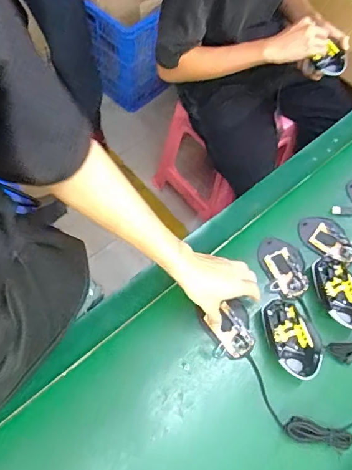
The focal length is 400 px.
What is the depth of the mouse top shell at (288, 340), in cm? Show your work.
Edge pixels: (271, 300), (312, 378)
True size ≈ 13.6 cm
Apparent size = √((312 − 271)² + (378 − 300)²) = 88 px
Depth = focal length × true size / apparent size = 400 × 13.6 / 88 = 61.8 cm
